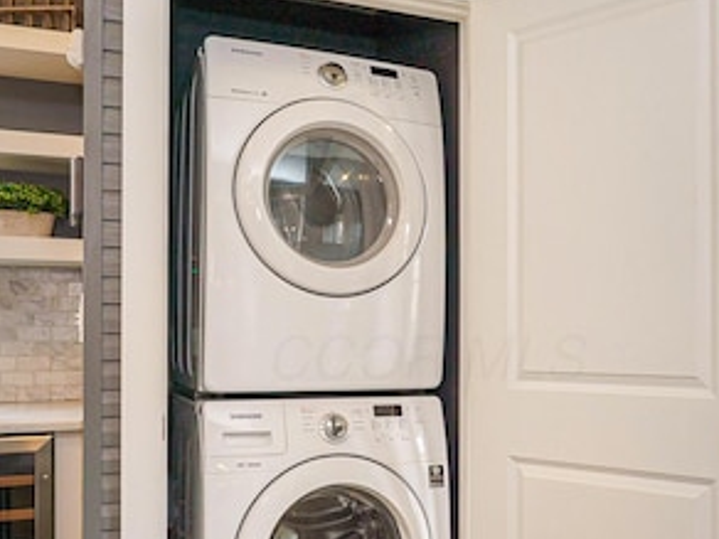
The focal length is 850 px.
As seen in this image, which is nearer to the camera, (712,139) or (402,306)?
(712,139)

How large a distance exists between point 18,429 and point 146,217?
0.70 metres

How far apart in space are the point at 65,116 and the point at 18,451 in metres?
1.31

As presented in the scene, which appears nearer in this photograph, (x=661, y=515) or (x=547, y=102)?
(x=661, y=515)

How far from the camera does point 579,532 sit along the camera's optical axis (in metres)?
1.98

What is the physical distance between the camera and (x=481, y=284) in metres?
2.27

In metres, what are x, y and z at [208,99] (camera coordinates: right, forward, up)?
(-0.38, 2.24, 0.42)

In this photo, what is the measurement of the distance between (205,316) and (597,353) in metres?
0.98

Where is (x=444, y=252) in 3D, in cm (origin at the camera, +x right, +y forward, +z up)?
(25, 243, 5)

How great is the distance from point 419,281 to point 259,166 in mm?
534

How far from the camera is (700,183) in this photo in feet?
6.06

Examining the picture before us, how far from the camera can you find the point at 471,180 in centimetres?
233

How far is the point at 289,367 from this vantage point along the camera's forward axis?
2.25 m

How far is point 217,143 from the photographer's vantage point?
222cm

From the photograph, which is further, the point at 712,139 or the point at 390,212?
the point at 390,212

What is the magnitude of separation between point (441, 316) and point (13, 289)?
154 cm

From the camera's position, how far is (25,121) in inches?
121

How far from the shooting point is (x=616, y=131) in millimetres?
2012

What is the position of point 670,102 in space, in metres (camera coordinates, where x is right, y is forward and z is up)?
(0.71, 1.91, 0.38)

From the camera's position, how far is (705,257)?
182 cm

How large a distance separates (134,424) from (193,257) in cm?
53
